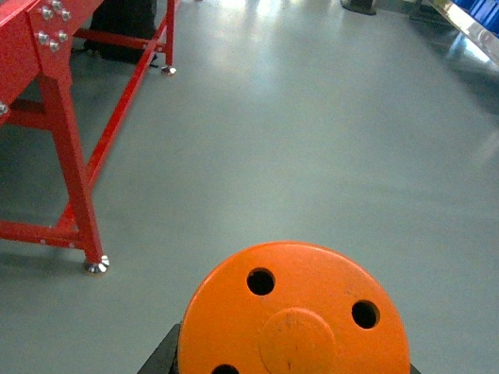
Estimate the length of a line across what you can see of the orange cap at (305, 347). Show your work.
Real size ≈ 4.5 cm
Endpoints: (178, 347), (407, 347)
Size in the image = 407 - 178 = 229 px
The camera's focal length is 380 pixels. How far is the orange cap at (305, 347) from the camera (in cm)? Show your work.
Depth = focal length × real size / size in the image = 380 × 4.5 / 229 = 7.5 cm
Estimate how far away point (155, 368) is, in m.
0.08
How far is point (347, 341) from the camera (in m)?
0.07
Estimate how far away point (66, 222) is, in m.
1.17
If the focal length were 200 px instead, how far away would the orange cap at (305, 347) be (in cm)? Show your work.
Depth = focal length × real size / size in the image = 200 × 4.5 / 229 = 3.9 cm
